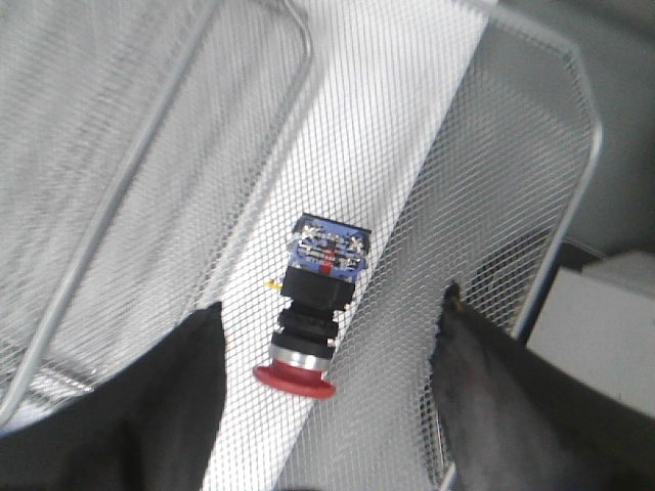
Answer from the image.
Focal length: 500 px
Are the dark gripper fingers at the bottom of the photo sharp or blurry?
Blurry
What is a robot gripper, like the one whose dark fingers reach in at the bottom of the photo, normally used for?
It is used to grasp, hold and move objects.
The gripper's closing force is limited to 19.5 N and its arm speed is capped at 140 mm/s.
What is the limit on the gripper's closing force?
The closing force is limited to 19.5 N.
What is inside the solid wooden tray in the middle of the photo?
It's metal mesh, not solid wood.
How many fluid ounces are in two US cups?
16 fluid ounces
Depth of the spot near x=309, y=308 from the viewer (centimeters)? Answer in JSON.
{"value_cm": 22.3}
